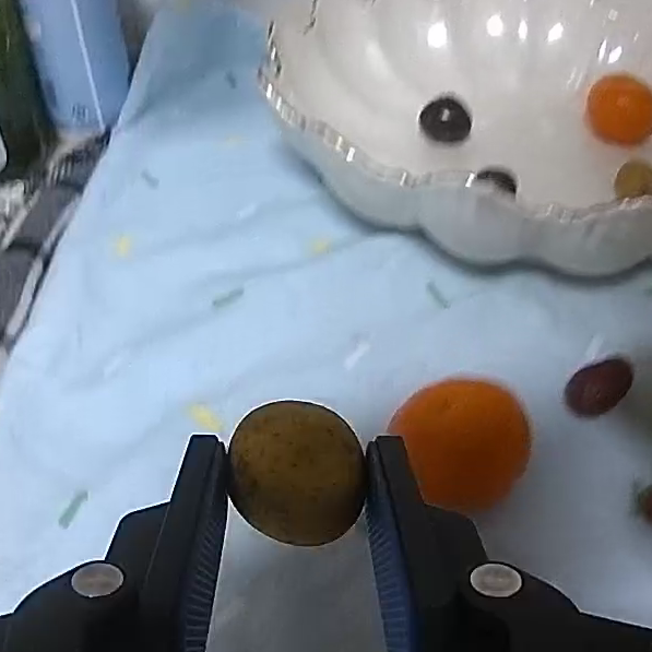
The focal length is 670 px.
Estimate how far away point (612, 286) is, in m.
0.28
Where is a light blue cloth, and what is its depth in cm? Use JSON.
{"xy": [208, 287], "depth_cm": 29.1}
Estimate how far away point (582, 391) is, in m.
0.23
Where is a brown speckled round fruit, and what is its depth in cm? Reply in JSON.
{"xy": [293, 455], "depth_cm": 11.0}
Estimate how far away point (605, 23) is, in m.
0.39
